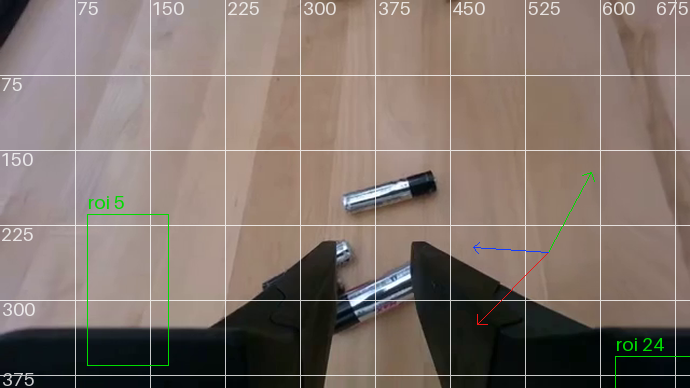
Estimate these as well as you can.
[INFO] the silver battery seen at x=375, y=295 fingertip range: 0.037 meters
